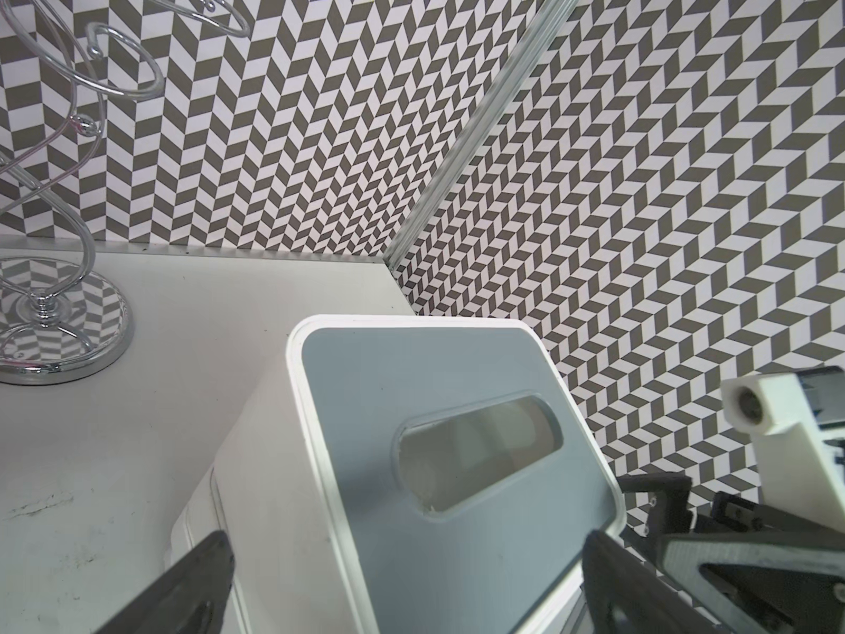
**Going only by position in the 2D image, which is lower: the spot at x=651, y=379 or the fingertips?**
The fingertips are lower in the 2D image.

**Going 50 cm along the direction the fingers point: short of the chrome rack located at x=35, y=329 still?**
no

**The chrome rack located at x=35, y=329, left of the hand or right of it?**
Left, as far as I can tell.

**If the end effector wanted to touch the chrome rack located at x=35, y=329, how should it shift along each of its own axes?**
Move the gripper 35.6 cm to the left, 7.0 cm down and 26.2 cm forward.

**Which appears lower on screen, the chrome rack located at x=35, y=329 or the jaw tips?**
The jaw tips are lower in the picture.

